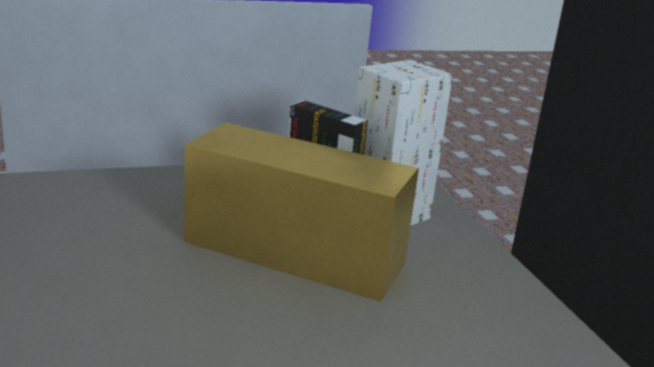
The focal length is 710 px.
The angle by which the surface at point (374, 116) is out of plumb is 0 deg.
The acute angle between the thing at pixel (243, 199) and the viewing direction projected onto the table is 70 deg.
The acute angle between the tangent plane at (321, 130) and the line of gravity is 0 deg.
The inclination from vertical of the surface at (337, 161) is 90 deg.
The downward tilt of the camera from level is 25 deg.
